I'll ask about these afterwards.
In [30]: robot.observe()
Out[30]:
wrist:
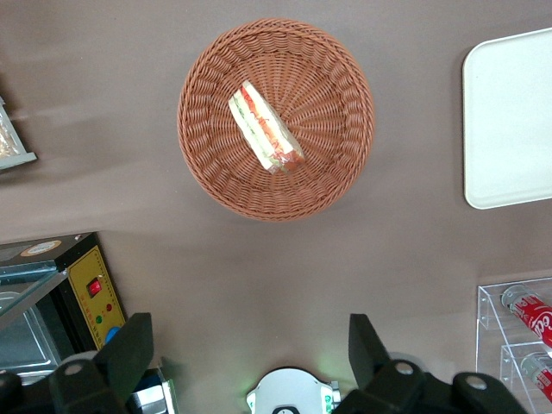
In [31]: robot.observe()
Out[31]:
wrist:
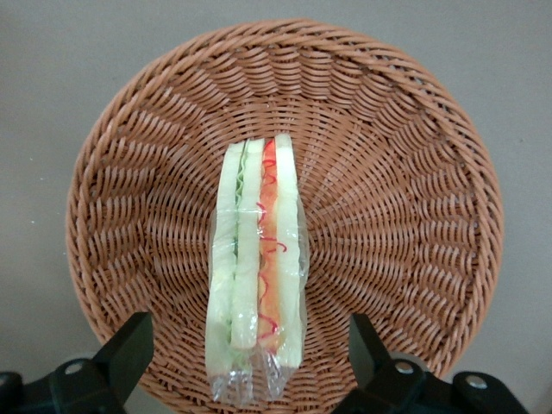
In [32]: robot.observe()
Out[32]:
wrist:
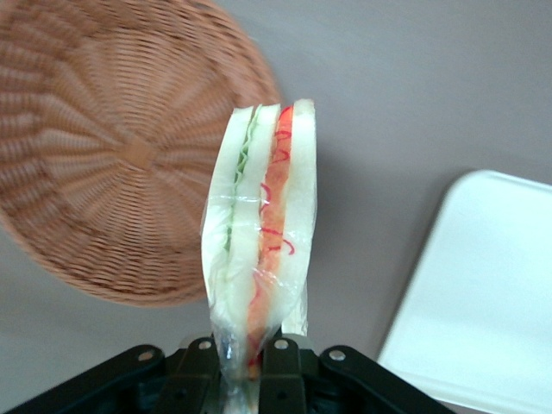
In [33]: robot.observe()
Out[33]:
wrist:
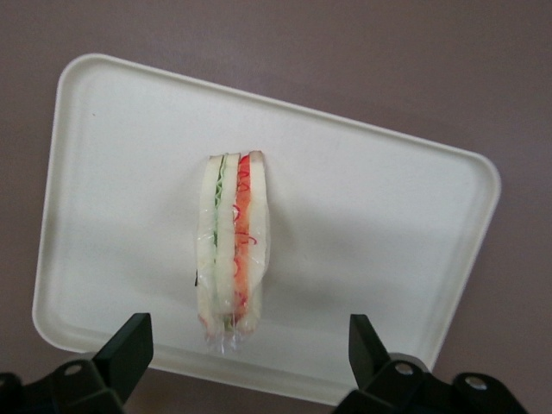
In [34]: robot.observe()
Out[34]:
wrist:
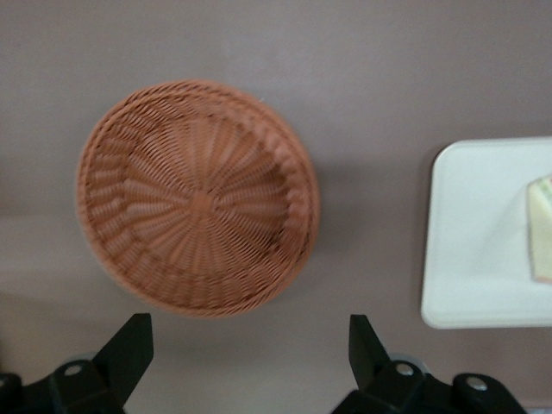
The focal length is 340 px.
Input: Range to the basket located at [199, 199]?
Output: Around 44.0 cm.
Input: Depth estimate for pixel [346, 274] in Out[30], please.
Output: Around 63.7 cm.
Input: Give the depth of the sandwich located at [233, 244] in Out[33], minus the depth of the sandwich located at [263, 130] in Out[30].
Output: -22.2 cm.
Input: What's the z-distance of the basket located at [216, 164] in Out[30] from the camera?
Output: Around 55.3 cm.
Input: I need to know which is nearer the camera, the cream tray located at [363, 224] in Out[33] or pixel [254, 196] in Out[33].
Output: Pixel [254, 196] in Out[33].
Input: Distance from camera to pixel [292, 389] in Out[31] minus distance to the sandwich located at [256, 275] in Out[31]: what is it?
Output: Around 9.5 cm.
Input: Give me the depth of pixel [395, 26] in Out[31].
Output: Around 25.0 cm.
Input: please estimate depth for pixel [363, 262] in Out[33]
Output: Around 31.1 cm.
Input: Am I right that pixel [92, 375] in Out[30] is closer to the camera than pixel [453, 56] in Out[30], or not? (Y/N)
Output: Y.
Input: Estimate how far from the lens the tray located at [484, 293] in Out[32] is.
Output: Around 35.3 cm.
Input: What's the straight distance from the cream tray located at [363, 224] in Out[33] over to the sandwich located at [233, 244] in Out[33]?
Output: Around 13.0 cm.
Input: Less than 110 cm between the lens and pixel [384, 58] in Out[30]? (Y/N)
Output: Y.
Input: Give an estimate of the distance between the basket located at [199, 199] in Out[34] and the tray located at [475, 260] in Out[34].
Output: Around 38.6 cm.
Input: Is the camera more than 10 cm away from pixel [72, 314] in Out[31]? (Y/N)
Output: Y.
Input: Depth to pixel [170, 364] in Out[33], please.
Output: Around 32.7 cm.
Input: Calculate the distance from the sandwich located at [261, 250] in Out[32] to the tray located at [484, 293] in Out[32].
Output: Around 32.3 cm.
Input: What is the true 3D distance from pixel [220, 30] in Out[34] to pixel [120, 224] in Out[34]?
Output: Around 27.7 cm.
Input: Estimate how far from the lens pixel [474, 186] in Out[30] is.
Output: Around 56.9 cm.
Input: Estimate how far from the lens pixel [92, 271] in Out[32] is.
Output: Around 33.9 cm.
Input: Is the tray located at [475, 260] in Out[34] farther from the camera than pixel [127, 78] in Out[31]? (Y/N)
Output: Y.
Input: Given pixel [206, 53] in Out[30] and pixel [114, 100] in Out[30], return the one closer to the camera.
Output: Pixel [206, 53] in Out[30].
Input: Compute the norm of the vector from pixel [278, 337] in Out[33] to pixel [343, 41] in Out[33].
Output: Around 27.2 cm.
